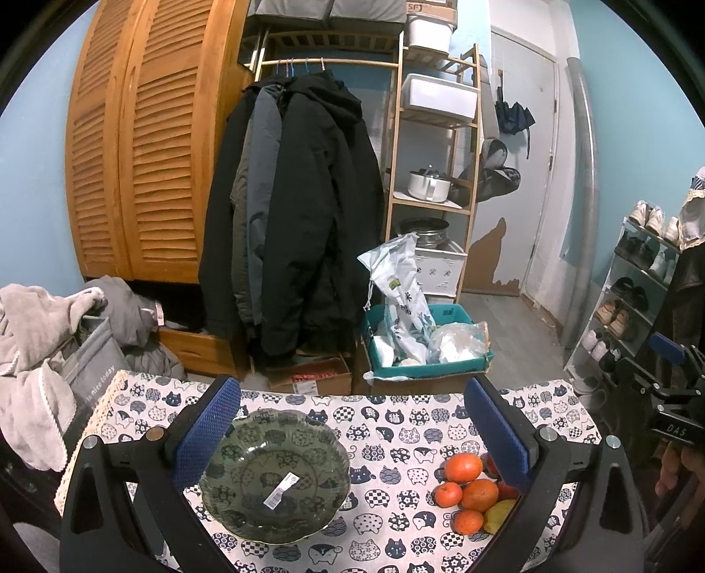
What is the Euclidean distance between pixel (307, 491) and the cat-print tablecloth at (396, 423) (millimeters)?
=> around 216 millimeters
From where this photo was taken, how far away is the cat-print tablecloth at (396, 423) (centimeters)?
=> around 48.0 centimeters
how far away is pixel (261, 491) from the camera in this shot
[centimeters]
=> around 34.2 centimeters
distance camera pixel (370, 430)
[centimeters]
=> around 44.6 centimeters
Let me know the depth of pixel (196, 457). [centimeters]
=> around 7.0 centimeters
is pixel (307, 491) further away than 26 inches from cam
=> no
